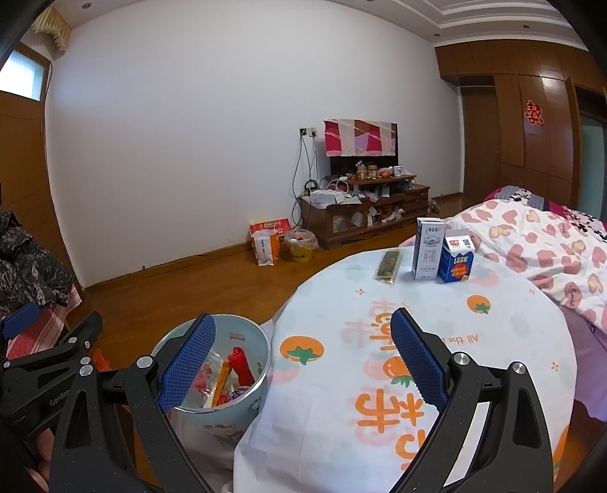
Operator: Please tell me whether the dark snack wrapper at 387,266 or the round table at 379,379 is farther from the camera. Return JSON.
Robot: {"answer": "dark snack wrapper"}
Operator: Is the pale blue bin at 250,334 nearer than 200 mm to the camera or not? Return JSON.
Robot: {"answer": false}
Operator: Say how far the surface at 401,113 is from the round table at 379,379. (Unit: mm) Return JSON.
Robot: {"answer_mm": 3120}
